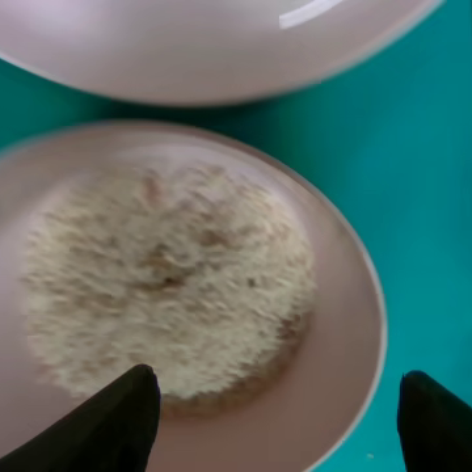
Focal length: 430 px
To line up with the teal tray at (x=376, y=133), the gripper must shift right.
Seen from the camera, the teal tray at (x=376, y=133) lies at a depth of 13.8cm.
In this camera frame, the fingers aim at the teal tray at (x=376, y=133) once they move up.
